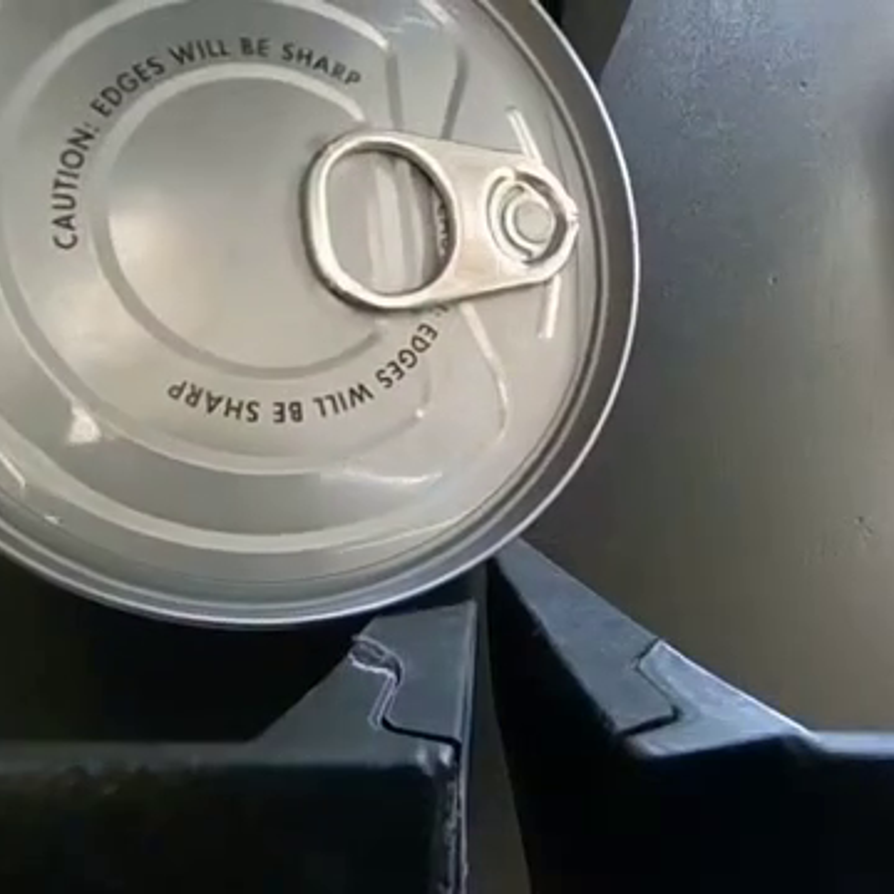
[request] Turn this picture upside down. Is the silver pull-tab lid near 507,199 then on the left or right of the silver can near 214,239?
[reply] Left.
[request] To set a cup at the far left of the pair in the image, next to which object should it go, the silver can near 214,239 or the silver pull-tab lid near 507,199?
[reply] The silver can.
